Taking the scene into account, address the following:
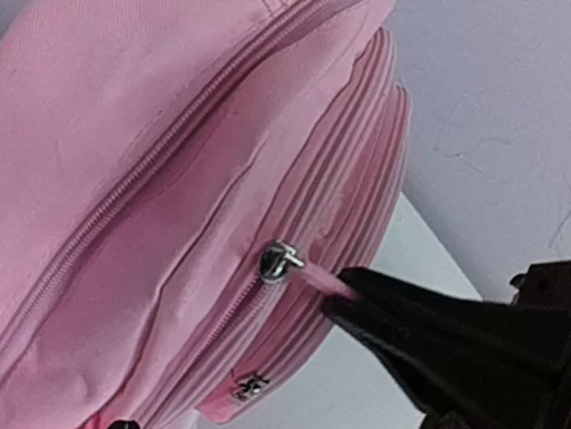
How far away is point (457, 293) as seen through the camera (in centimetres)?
79.0

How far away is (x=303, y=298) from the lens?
175mm

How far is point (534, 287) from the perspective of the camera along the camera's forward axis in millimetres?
196

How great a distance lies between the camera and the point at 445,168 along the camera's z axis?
832mm

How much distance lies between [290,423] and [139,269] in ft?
1.40

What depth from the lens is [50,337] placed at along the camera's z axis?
155mm

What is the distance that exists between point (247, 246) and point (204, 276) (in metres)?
0.02

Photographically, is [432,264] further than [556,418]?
Yes

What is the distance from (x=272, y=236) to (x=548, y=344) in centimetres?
9.6

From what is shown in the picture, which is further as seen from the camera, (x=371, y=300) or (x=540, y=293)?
(x=540, y=293)

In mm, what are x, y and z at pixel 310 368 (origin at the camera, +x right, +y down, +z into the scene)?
(28, 172, 572)

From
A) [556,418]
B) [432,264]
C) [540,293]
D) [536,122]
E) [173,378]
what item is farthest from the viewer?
[432,264]

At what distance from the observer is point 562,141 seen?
69.5cm

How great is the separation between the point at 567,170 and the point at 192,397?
70.5 centimetres

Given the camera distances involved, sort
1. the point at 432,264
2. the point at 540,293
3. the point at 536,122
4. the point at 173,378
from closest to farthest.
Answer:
1. the point at 173,378
2. the point at 540,293
3. the point at 536,122
4. the point at 432,264

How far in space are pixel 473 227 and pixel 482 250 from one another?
4.3 centimetres

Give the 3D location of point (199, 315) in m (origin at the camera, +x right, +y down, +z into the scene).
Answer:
(-0.026, 0.031, 0.159)

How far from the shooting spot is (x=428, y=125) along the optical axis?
82.9 cm

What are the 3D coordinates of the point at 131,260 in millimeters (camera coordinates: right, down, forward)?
(-45, 14, 150)

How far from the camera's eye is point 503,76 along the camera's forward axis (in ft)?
2.37

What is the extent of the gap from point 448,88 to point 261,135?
0.72m

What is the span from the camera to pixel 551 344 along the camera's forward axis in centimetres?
15.1

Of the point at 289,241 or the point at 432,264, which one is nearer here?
the point at 289,241
